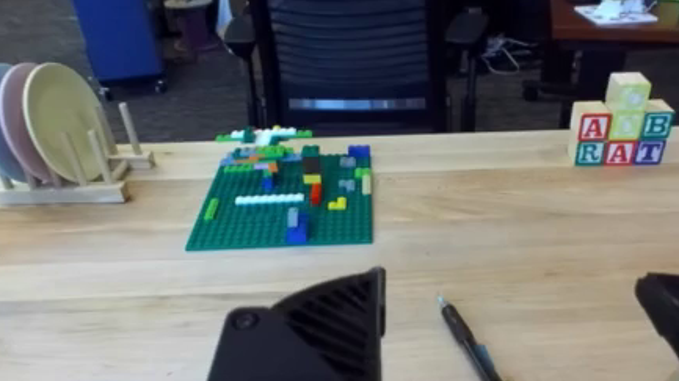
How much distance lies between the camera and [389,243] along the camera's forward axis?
0.491m

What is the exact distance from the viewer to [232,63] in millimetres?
3441

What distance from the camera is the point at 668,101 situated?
8.326 ft

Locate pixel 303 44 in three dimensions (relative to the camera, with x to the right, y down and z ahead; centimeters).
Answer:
(-8.2, -34.4, 139.9)

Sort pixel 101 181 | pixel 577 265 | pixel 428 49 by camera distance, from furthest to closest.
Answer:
pixel 428 49
pixel 101 181
pixel 577 265

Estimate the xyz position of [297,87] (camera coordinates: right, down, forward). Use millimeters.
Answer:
(-103, -259, 1477)

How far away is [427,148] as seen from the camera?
2.090ft

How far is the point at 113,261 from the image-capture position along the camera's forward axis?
499mm

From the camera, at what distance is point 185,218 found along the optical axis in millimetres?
549

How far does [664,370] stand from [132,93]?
311.3 cm

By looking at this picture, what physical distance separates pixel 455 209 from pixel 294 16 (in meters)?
0.943

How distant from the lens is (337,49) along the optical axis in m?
1.389

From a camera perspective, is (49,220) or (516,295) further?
(49,220)

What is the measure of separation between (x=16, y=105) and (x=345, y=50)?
0.935m

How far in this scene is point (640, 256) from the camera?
1.473 ft

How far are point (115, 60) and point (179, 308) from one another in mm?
2869

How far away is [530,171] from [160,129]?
2.374m

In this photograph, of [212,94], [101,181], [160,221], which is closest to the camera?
[160,221]

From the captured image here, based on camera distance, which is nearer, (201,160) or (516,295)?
(516,295)

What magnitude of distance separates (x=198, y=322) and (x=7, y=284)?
0.570 ft

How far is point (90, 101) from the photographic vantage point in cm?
61.1

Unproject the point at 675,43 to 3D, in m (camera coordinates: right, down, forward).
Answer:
(0.790, -0.347, 1.308)

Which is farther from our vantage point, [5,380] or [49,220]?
[49,220]
